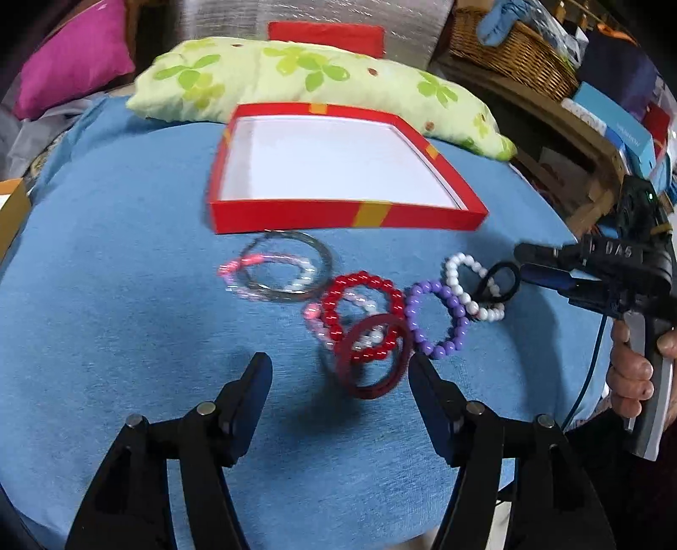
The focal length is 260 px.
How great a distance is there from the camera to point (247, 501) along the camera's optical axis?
3.87 inches

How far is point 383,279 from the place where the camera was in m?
0.19

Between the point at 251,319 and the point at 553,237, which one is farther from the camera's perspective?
the point at 553,237

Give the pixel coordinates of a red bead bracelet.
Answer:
[364,315]

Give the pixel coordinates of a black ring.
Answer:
(502, 281)

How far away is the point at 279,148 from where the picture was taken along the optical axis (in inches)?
10.63

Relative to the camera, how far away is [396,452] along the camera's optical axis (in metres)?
0.13

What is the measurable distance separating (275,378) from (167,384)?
0.07 meters

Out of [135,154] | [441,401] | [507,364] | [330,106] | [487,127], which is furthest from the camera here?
[487,127]

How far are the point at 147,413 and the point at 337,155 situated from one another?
0.31 meters

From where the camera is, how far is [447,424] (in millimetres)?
68

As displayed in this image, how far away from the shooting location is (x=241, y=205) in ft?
0.55

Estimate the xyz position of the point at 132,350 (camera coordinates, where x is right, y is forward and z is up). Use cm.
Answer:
(-12.8, 12.1, -3.7)

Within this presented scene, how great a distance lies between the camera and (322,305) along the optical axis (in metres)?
0.16

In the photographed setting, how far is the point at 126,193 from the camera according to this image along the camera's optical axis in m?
0.19

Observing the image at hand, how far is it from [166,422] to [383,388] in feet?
0.38

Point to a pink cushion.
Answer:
[76,55]

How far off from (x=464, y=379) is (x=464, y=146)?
1.648 ft

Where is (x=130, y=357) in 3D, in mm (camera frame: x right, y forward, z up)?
(-128, 119, -41)

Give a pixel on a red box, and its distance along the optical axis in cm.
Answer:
(339, 216), 19.9 cm

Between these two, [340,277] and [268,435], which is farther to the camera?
[340,277]

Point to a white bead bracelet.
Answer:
[474,288]

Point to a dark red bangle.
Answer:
(375, 358)
